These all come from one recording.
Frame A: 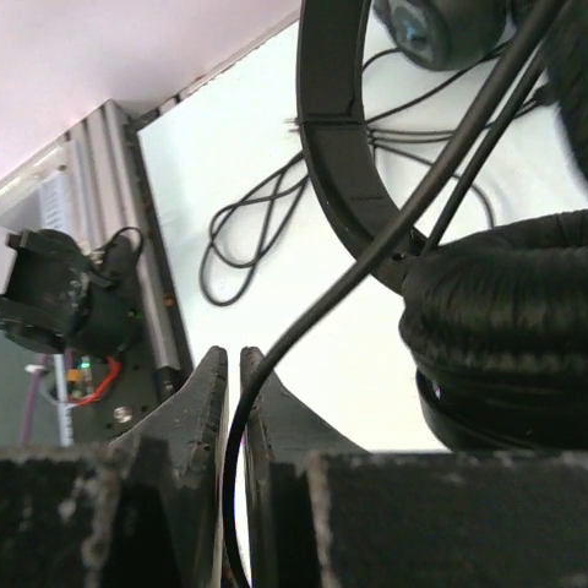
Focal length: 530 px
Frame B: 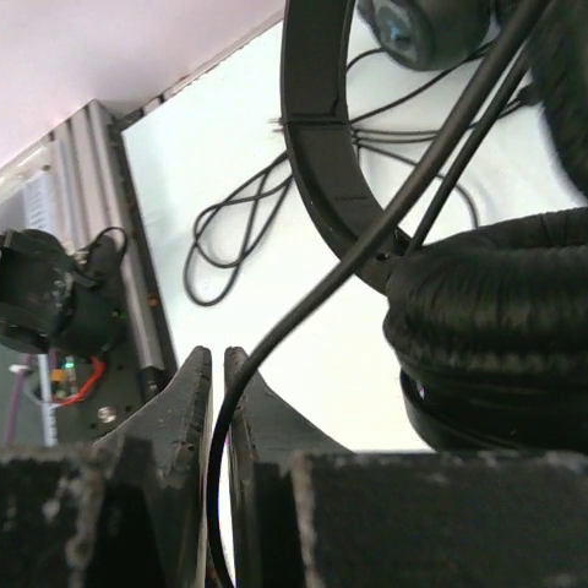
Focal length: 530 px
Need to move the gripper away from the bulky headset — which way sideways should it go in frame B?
Left.
